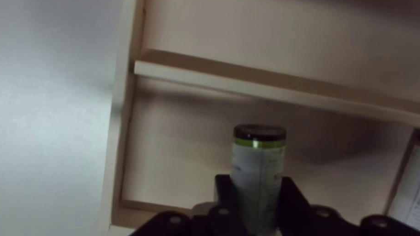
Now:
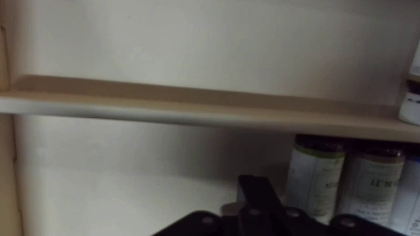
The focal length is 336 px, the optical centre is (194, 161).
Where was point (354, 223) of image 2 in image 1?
on the gripper
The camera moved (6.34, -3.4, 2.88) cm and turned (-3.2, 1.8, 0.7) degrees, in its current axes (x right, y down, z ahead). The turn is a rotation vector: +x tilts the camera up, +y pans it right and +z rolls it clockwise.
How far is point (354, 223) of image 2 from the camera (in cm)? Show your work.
Match in image 1: it moves with the camera, so can't triangulate
Estimated depth ≈ 11.9 cm
